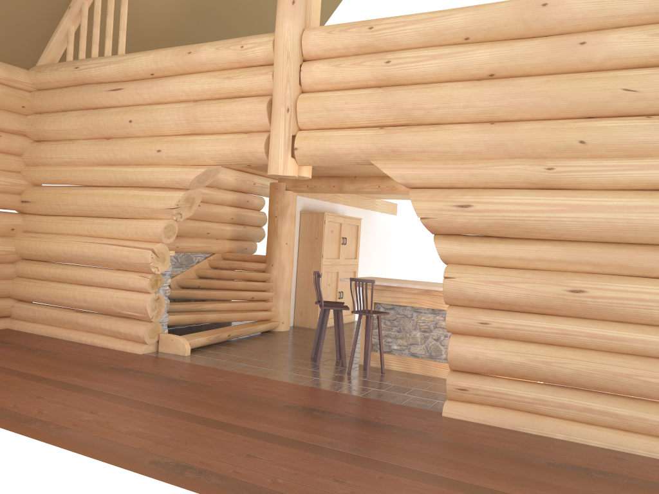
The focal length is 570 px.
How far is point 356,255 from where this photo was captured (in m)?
13.2

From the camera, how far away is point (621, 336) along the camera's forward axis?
5.42 metres

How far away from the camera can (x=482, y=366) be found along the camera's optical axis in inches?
237

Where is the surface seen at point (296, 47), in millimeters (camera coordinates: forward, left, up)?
(7197, 418, 2520)

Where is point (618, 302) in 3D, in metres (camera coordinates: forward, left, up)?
(5.42, -2.74, -0.53)

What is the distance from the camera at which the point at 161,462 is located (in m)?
4.42

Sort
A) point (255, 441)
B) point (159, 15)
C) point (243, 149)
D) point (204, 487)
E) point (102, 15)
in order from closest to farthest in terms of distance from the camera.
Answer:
1. point (204, 487)
2. point (255, 441)
3. point (243, 149)
4. point (102, 15)
5. point (159, 15)

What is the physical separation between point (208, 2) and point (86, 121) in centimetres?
390

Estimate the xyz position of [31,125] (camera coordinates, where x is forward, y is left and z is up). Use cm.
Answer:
(956, 500, 204)

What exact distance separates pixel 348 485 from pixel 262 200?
9180 millimetres

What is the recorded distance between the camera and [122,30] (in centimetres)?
892

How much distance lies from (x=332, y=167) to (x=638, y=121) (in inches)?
196

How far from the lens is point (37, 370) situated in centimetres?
699

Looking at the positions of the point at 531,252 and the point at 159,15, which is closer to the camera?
the point at 531,252

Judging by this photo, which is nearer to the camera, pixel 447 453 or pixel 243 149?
pixel 447 453

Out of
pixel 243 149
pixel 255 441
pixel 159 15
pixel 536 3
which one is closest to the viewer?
pixel 255 441

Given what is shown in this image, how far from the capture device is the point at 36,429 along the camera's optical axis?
4.94 meters

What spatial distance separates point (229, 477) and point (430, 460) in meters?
1.70

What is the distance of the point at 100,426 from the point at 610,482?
14.3ft

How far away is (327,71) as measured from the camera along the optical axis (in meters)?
7.04

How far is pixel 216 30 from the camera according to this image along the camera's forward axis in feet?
38.9

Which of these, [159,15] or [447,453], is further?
[159,15]

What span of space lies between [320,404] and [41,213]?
6.33 metres
